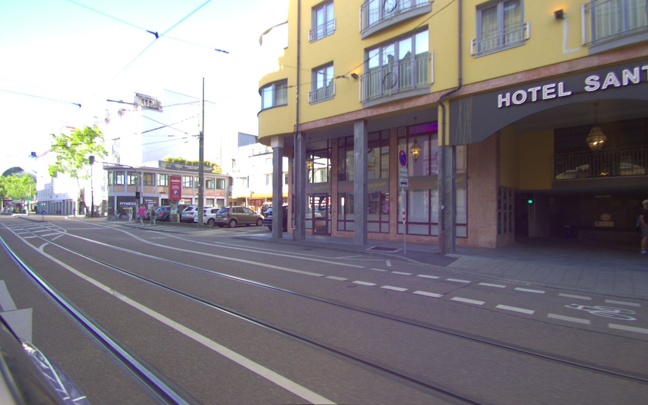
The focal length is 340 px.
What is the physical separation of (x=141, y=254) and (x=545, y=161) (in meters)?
16.9

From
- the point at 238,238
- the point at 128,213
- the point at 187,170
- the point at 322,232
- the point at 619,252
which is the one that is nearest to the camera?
the point at 619,252

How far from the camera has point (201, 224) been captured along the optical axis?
2532cm

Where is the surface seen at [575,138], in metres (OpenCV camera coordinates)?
(13.60, -3.25, 17.81)

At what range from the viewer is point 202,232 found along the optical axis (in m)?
22.7

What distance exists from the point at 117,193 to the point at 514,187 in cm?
4364

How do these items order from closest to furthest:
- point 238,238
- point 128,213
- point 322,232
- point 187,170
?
point 238,238 < point 322,232 < point 128,213 < point 187,170

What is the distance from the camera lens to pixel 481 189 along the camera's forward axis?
12.9m

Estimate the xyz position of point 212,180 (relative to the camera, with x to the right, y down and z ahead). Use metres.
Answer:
(-16.25, -3.11, 51.36)

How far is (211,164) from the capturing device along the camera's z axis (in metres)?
57.2

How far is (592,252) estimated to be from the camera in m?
11.1

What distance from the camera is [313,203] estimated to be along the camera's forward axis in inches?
740

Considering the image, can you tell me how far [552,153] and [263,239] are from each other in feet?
45.1

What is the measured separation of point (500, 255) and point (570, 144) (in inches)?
491

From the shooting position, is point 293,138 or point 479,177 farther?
point 293,138

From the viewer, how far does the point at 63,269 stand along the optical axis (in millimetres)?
8291

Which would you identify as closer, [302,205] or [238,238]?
[302,205]

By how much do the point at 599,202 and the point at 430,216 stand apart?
18.7m

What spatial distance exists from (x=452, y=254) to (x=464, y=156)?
464 centimetres

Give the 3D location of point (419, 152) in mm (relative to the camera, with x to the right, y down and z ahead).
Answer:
(3983, -1887, 13420)

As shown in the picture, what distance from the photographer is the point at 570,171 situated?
14.2m

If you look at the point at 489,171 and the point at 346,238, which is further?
the point at 346,238

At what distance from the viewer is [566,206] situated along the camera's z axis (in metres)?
25.8
